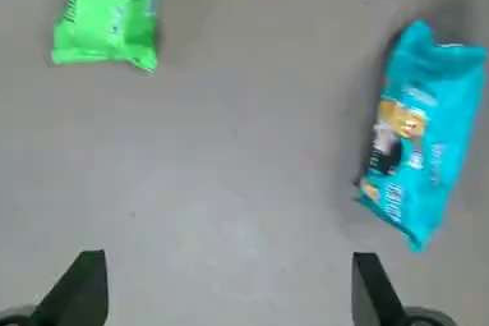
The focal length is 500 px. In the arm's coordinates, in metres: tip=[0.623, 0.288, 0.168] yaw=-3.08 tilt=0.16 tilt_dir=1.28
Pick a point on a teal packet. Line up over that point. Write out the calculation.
Teal packet: pixel (434, 81)
Going straight down, the gripper lands at: (260, 109)
Offset right in the image ≈ 0.094 m
Offset up in the image ≈ 0.029 m
Image right, in the arm's axes = (cos(yaw), sin(yaw)) = (cos(-3.08), sin(-3.08)) = (-0.998, -0.062)
Image up, in the arm's axes = (-sin(yaw), cos(yaw)) = (0.062, -0.998)
Move = offset right × image right + offset up × image up = 0.094 × (-0.998, -0.062) + 0.029 × (0.062, -0.998) = (-0.092, -0.035) m
New position = tip + move = (0.623, 0.288) + (-0.092, -0.035) = (0.531, 0.253) m
Length of the move = √((-0.092)² + (-0.035)²) = 0.098 m
Lined up already (within 0.02 m)? 0.098 ≥ 0.02, so no
